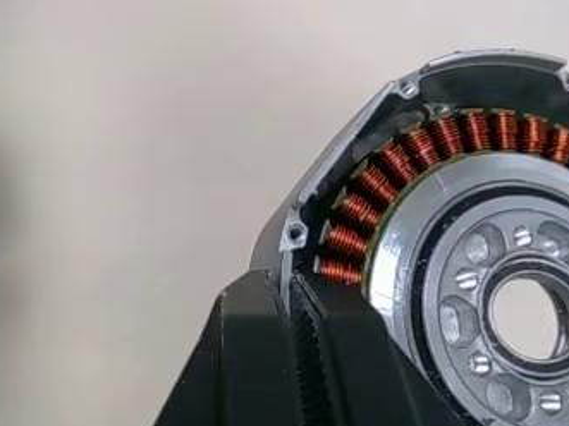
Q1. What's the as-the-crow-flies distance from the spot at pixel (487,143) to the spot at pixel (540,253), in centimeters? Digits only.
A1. 2.0

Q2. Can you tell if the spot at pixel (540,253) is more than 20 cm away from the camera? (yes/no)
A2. no

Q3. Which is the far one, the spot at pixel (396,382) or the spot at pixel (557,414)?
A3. spot at pixel (557,414)

